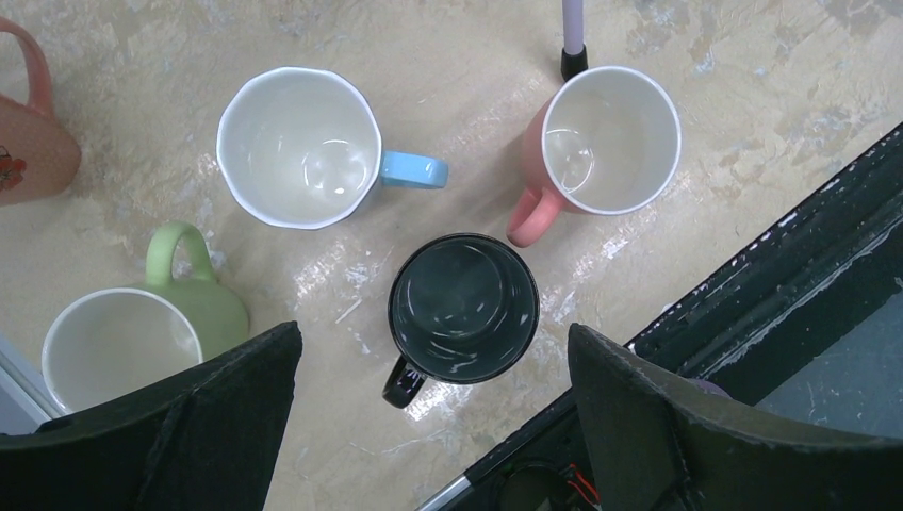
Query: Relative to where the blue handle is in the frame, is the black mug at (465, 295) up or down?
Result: down
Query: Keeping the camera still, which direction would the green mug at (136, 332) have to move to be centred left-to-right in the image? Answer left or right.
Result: right
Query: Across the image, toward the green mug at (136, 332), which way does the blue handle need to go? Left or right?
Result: left
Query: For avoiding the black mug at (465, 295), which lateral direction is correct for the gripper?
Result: left
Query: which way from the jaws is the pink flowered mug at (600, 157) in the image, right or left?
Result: right
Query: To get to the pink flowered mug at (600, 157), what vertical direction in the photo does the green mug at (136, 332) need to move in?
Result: up
